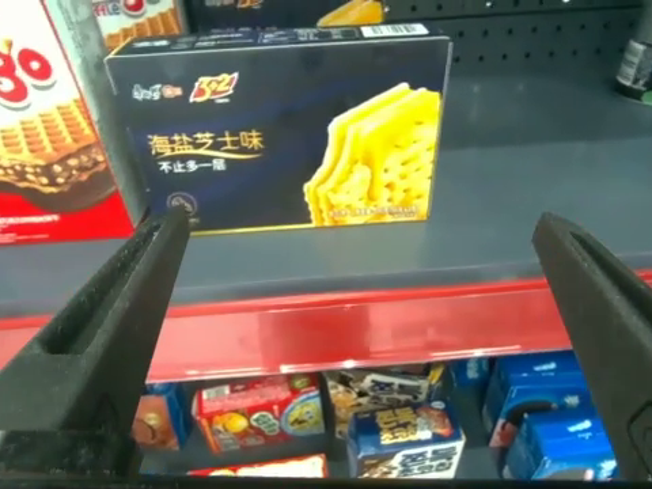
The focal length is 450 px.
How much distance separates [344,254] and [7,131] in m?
0.174

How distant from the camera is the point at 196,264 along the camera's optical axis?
0.237 meters

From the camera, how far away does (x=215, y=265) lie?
0.235m

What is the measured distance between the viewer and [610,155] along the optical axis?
307 mm

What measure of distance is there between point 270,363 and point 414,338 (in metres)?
0.075

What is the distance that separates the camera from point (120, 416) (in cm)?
8.5

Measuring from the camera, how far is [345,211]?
0.828 ft

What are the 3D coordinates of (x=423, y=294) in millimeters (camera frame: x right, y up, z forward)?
(49, -25, 220)

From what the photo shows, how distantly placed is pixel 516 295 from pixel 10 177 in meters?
0.263

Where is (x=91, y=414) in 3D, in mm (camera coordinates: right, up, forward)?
(-39, -29, 74)

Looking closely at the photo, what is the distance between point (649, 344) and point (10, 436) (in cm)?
10.6

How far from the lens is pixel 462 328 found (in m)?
0.224

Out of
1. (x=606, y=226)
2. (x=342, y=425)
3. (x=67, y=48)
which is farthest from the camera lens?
(x=342, y=425)

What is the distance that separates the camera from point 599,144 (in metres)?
0.320

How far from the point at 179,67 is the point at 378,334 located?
16.1 cm

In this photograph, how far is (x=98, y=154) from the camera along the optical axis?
0.715ft

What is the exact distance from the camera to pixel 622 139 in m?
0.325

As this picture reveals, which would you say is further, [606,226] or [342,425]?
[342,425]

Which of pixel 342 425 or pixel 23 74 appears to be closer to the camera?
pixel 23 74

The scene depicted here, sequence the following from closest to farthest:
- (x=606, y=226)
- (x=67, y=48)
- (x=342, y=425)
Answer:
(x=67, y=48), (x=606, y=226), (x=342, y=425)

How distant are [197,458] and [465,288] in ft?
1.556

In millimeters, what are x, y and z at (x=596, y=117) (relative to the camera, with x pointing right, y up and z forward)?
(221, 103, 356)
